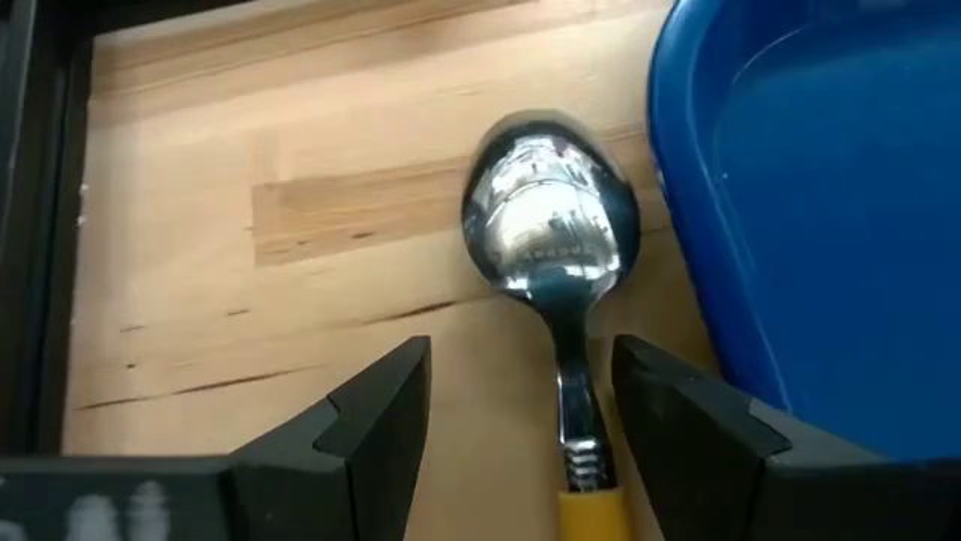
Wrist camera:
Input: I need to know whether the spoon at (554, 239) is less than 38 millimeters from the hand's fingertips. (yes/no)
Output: Yes
